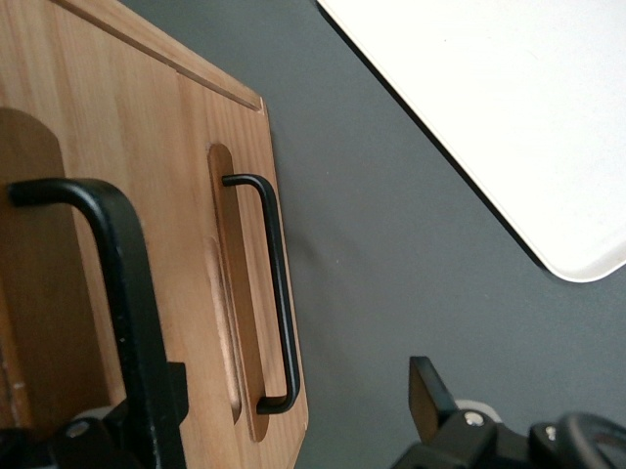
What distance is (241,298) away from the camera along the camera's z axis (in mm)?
263

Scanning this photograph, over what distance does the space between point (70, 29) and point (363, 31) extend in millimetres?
263

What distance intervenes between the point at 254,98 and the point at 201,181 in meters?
0.149

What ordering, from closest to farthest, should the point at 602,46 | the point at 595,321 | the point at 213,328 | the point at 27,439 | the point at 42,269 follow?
the point at 27,439, the point at 42,269, the point at 213,328, the point at 602,46, the point at 595,321

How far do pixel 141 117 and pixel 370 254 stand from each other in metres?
0.250

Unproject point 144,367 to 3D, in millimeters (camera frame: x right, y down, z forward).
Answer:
(-52, 40, 112)

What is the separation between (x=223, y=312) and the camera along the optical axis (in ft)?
0.788

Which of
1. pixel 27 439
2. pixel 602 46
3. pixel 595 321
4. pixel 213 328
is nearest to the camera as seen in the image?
pixel 27 439

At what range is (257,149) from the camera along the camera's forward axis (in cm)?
33.2

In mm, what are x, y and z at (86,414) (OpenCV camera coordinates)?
(-75, 59, 122)

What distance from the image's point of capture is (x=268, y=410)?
268 millimetres

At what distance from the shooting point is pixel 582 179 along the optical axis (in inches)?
12.84

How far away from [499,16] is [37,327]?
38.3cm

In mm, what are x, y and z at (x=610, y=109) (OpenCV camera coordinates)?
(247, -106, 314)

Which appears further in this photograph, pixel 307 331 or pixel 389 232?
pixel 307 331

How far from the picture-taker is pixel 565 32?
12.27 inches

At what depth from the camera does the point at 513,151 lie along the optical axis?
33.3 centimetres

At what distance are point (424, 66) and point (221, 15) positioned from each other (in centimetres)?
20.2

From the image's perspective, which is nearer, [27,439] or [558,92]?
[27,439]

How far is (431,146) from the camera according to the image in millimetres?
347

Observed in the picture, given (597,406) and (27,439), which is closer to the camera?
(27,439)

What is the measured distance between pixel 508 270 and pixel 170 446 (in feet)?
1.064

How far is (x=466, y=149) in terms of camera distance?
0.340 metres
